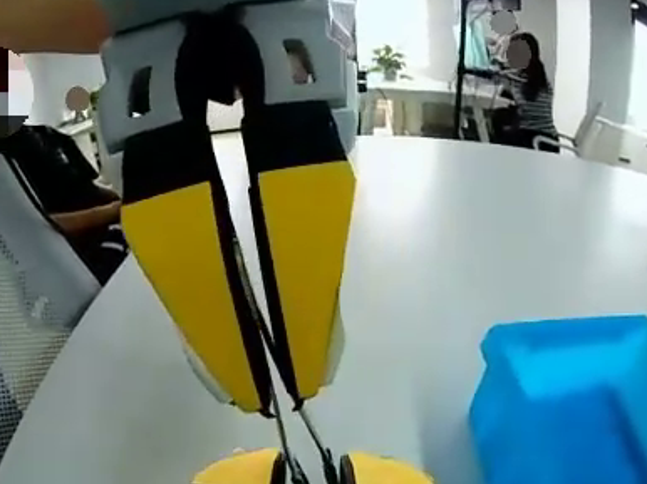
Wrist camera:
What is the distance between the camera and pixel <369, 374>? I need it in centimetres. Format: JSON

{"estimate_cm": 18.1}

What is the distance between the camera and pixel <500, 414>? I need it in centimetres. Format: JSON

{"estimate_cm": 11.6}

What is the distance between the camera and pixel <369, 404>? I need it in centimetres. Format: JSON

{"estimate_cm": 16.4}

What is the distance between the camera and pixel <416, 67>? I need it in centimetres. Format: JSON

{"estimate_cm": 361.7}

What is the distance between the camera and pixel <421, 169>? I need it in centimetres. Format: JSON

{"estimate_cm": 49.0}

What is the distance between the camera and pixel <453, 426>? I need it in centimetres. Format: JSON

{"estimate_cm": 14.8}

